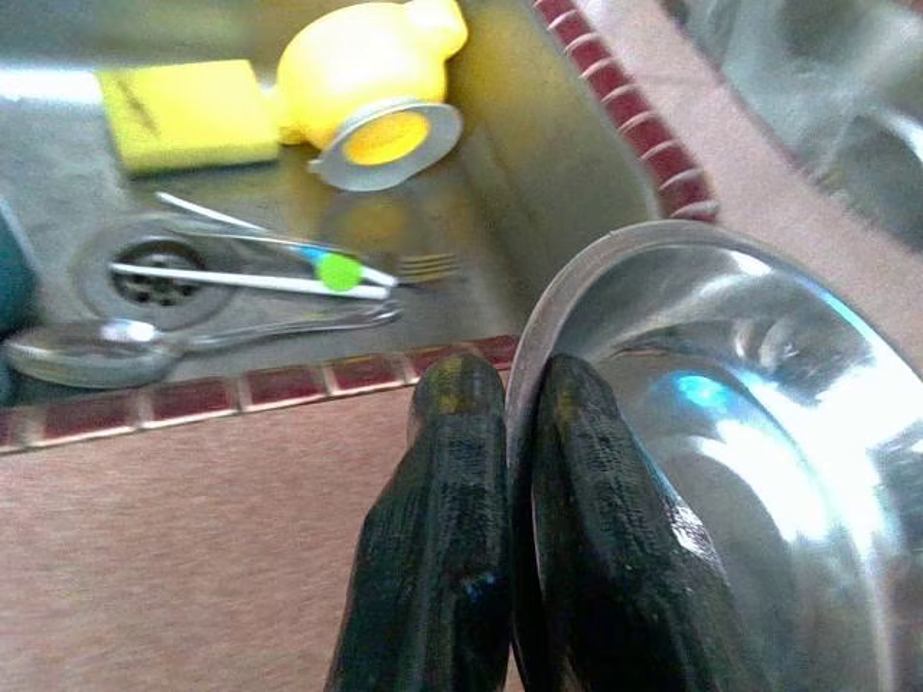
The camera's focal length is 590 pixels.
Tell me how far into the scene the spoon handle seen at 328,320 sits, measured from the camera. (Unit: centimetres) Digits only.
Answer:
32.5
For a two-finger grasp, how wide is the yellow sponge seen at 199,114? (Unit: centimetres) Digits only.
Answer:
8.4
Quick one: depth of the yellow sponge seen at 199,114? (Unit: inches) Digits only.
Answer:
13.2
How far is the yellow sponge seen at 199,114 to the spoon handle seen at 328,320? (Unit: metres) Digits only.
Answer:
0.143
